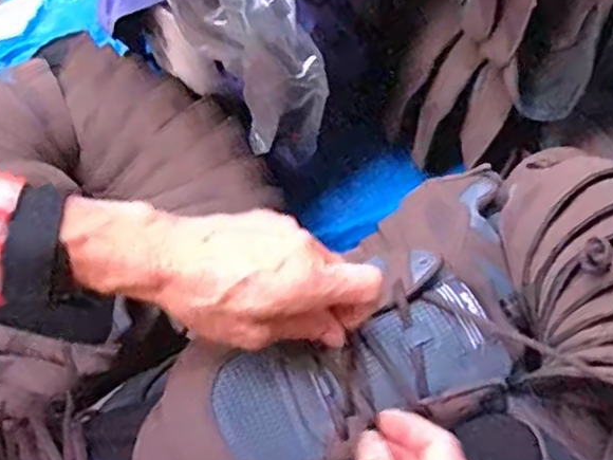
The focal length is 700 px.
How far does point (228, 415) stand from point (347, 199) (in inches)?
20.41

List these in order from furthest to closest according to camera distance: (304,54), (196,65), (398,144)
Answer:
(398,144), (196,65), (304,54)

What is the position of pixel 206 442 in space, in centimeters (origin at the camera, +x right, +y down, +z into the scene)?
(-5.5, 11.5, 37.8)

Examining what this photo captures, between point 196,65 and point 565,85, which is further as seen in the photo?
point 196,65

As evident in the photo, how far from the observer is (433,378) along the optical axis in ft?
1.316

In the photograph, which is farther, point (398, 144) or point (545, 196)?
point (398, 144)

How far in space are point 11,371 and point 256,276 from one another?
0.388 metres

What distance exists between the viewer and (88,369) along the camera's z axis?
652mm

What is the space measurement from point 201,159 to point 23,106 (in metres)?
0.190

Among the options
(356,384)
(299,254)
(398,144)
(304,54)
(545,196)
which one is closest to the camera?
(299,254)

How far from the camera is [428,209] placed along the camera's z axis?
0.567 meters

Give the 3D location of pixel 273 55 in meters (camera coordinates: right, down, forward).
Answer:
(-0.031, -0.158, 0.640)

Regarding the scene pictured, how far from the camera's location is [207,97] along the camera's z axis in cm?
78.3

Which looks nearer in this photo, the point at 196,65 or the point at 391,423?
the point at 391,423

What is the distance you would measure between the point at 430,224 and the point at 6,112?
439 mm

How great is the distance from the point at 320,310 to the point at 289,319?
0.018m

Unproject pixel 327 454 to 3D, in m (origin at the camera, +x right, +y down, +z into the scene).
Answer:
(0.011, 0.122, 0.384)

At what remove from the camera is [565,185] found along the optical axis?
524mm

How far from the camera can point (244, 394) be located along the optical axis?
38.6 cm

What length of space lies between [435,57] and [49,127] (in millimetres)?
419

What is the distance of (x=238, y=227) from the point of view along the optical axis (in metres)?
0.355

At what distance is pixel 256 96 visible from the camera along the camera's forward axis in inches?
27.15

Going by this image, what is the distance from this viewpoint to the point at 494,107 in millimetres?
833
